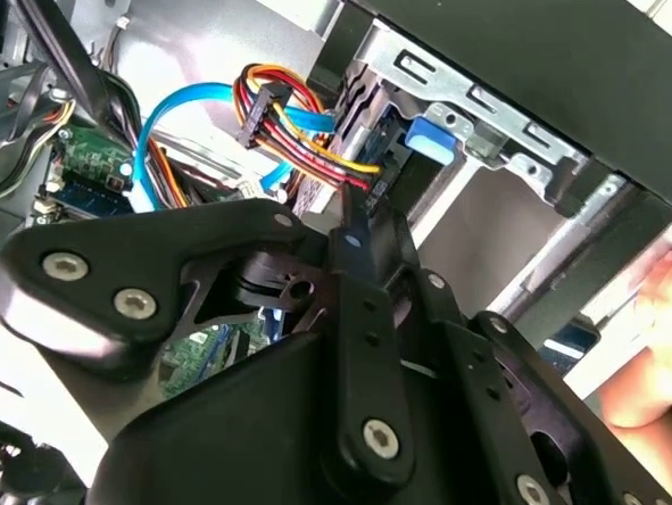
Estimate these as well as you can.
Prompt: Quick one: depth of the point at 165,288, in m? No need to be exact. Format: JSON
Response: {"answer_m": 0.07}

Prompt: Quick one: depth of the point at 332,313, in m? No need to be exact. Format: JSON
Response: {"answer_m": 0.09}

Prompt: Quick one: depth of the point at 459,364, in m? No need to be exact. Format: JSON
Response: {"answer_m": 0.09}

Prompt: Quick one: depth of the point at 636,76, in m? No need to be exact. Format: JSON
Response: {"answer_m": 0.13}

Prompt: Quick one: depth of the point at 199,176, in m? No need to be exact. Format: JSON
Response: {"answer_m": 0.30}

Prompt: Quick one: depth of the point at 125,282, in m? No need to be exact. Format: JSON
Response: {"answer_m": 0.07}

